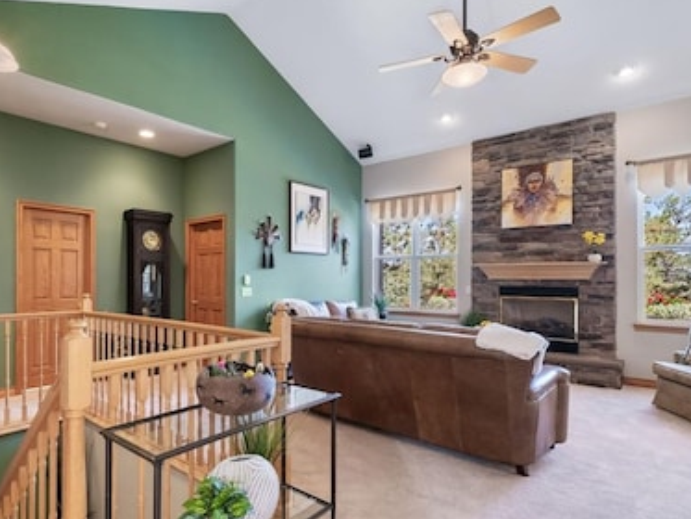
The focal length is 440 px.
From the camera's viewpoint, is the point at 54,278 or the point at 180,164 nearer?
the point at 54,278

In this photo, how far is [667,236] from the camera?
5.78m

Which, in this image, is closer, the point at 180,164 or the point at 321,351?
the point at 321,351

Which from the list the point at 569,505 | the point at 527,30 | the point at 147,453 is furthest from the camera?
the point at 527,30

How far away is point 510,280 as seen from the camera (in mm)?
6456

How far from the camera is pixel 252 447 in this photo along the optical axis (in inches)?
82.8

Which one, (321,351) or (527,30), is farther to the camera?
(321,351)

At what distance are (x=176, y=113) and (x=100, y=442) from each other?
3.40 metres

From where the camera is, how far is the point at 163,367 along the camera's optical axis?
2.00 metres

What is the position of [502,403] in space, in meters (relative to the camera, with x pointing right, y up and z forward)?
(0.98, -0.93, 3.01)

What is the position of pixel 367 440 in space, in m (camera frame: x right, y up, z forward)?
(0.14, -1.43, 3.56)

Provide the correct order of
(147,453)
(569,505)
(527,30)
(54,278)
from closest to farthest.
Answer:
(147,453) < (569,505) < (527,30) < (54,278)

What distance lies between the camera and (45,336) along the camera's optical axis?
14.0ft

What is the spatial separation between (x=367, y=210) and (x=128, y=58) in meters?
4.56

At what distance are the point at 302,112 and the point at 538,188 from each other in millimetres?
3421

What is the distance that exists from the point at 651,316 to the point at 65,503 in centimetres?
630

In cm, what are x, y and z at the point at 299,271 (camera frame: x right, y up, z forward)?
(-73, -17, 636)

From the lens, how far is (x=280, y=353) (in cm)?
244

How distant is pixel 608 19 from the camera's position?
4757mm

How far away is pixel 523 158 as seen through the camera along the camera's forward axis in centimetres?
646

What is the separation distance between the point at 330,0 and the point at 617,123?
3809 mm

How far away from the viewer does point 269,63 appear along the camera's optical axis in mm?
5933

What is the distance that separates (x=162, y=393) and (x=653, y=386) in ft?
18.6
